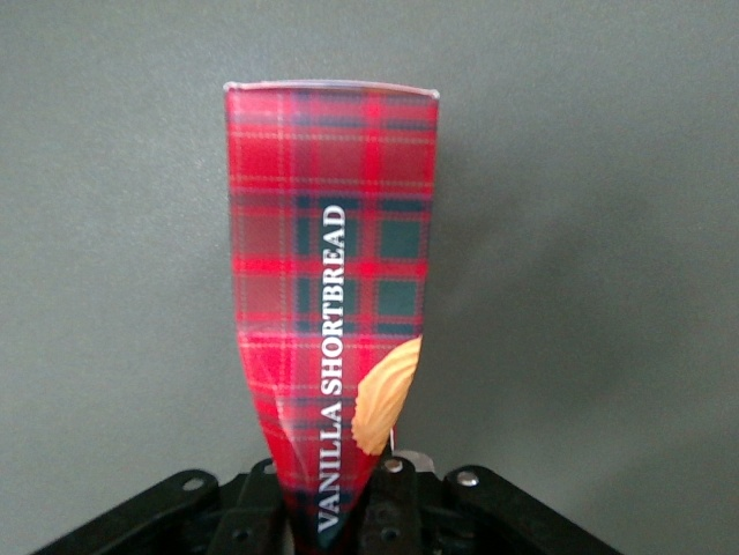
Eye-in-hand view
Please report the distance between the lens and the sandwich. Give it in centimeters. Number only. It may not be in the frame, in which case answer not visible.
not visible
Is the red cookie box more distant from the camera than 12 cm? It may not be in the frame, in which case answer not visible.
no
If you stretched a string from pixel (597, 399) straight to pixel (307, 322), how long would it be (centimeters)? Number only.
16.6
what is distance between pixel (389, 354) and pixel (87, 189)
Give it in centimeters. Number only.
16.0
